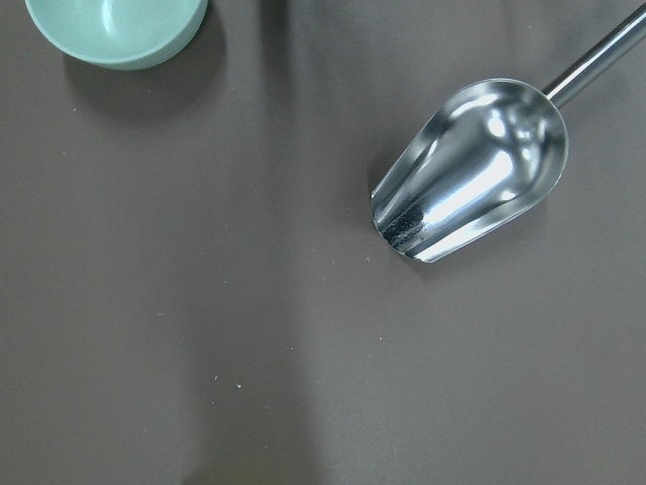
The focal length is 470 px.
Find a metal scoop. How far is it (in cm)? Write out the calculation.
Pixel: (468, 167)
Endpoints: (490, 79), (552, 190)
Size in pixels = √((552 − 490)² + (190 − 79)²) = 127 px
Actual size ≈ 8.9 cm
Depth = focal length × actual size / size in pixels = 470 × 8.9 / 127 = 32.9 cm
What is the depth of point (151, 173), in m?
0.377
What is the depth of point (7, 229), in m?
0.380
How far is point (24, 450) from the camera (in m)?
0.374
